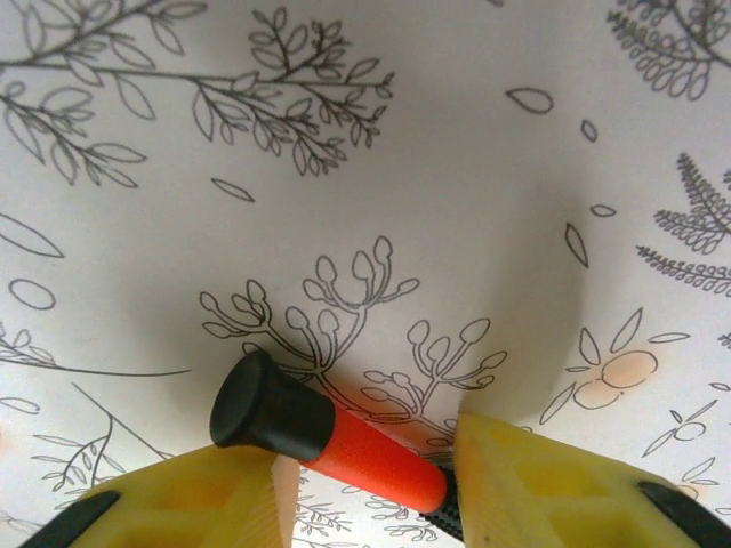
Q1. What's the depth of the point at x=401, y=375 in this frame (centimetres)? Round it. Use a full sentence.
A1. Seen from the camera, the point at x=401, y=375 lies at a depth of 8cm.

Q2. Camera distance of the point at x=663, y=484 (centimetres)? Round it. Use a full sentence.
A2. In this image, the depth of the point at x=663, y=484 is roughly 6cm.

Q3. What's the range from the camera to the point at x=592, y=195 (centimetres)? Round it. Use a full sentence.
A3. The point at x=592, y=195 lies at roughly 6cm from the camera.

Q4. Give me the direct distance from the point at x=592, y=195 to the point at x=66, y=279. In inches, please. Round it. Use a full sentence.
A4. The actual distance between the point at x=592, y=195 and the point at x=66, y=279 is close to 3in.

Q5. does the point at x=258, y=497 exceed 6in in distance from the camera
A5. no

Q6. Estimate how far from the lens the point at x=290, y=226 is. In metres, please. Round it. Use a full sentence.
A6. The camera sees the point at x=290, y=226 at a depth of 0.06m.

